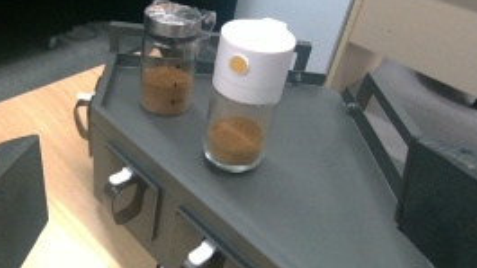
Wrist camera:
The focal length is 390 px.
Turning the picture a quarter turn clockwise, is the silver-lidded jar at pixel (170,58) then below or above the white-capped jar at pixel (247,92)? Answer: above
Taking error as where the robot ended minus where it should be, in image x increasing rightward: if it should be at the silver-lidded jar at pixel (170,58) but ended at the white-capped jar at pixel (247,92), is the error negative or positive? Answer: positive
